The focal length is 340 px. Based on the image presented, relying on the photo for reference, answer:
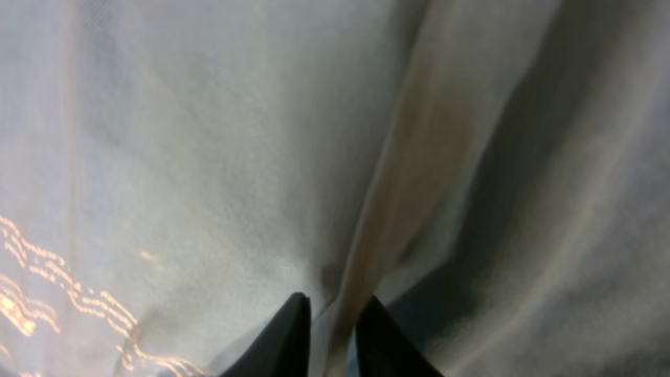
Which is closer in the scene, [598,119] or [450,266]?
[598,119]

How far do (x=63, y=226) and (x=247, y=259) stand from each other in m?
0.086

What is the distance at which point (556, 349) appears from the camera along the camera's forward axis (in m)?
0.095

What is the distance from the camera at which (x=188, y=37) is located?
0.088 meters

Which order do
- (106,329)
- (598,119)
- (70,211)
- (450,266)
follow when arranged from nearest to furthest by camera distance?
(598,119), (450,266), (70,211), (106,329)

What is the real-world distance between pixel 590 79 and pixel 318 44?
57mm

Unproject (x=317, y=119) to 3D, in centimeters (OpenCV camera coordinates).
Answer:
(-0.4, -1.7, 8.7)

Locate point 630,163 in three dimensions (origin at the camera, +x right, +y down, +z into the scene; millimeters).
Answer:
(63, -5, 71)

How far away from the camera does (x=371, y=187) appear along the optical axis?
0.090 m

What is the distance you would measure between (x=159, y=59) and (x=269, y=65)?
0.033 metres

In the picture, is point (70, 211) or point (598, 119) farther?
point (70, 211)

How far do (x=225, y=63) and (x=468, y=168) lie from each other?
0.067 metres

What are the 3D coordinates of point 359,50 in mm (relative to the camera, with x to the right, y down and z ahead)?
(6, -31, 77)

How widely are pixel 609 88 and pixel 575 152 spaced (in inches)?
0.55

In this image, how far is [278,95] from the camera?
0.289ft

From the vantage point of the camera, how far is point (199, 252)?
0.403 feet

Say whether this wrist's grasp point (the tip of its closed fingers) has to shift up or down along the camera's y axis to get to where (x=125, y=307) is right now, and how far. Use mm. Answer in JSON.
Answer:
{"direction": "down", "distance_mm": 20}

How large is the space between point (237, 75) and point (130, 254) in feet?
0.301

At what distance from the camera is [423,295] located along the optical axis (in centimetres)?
10.1

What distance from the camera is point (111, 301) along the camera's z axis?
15.4 centimetres

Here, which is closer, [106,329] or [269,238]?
[269,238]

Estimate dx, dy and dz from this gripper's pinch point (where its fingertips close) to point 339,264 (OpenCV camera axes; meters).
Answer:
(0.003, -0.011, 0.009)

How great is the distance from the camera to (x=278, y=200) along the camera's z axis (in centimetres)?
10.2

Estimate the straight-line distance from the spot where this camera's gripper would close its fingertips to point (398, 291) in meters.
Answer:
0.022

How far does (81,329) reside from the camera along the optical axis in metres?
0.174

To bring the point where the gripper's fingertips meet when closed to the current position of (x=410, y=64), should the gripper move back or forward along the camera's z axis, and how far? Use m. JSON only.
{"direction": "back", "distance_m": 0.020}

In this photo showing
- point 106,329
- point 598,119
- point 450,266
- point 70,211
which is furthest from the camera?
point 106,329
